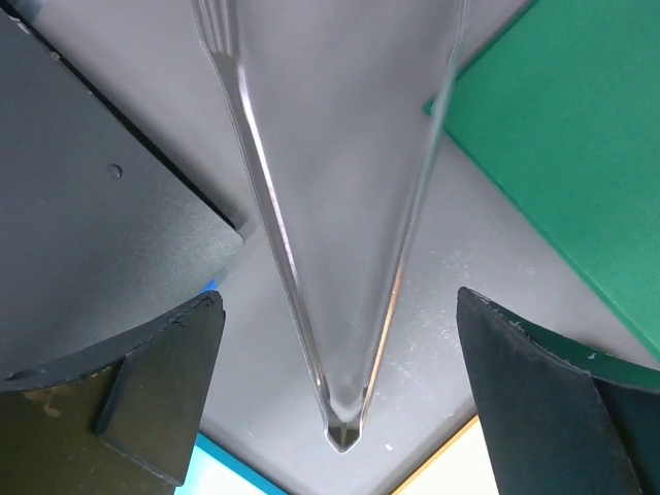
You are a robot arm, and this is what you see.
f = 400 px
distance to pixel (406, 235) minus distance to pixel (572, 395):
14.5 cm
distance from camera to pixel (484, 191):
20.6 cm
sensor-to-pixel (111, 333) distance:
23.7 cm
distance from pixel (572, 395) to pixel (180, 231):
19.3 cm
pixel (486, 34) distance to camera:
18.2 cm
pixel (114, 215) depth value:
21.5 cm
